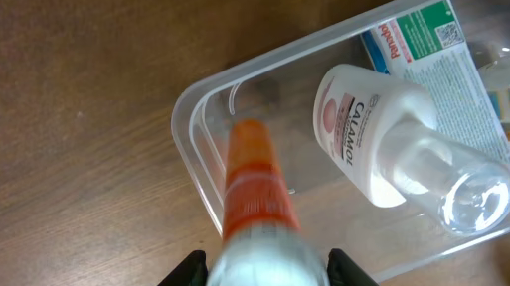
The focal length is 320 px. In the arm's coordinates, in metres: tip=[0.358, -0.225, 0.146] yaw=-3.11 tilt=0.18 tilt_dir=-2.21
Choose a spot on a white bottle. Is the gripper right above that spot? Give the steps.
White bottle: pixel (401, 161)
Going straight down, the gripper lands at: (267, 266)
Offset right in the picture ≈ 0.057 m
Offset up in the picture ≈ 0.019 m
Picture right, in the arm's axes = (cos(yaw), sin(yaw)) = (cos(-3.11), sin(-3.11)) = (-1.000, -0.032)
Picture up, in the arm's axes = (-sin(yaw), cos(yaw)) = (0.032, -1.000)
Move = offset right × picture right + offset up × picture up = 0.057 × (-1.000, -0.032) + 0.019 × (0.032, -1.000) = (-0.056, -0.021) m
Target = tip + move = (0.358, -0.225) + (-0.056, -0.021) = (0.302, -0.246) m
Distance to move = √((-0.056)² + (-0.021)²) = 0.060 m
Lined up (within 0.02 m)? 0.060 ≥ 0.02, so no
